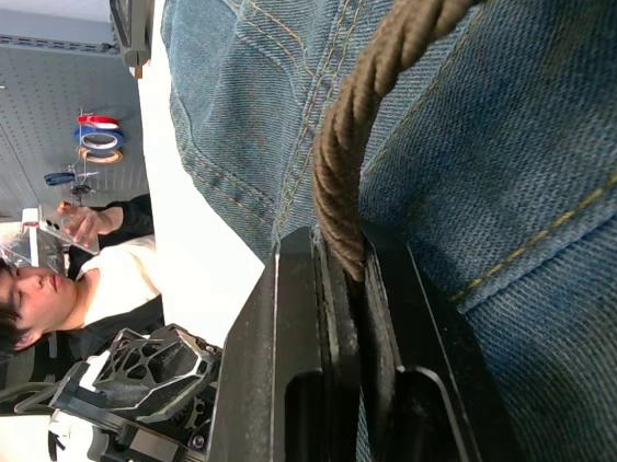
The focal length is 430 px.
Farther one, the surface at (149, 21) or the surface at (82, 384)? the surface at (149, 21)
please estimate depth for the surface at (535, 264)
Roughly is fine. 3 inches
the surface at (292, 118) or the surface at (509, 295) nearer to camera the surface at (509, 295)
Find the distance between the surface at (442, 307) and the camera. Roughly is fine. 3 inches
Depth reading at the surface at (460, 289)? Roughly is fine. 3 inches
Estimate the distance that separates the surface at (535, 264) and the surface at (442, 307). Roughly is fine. 1 inch
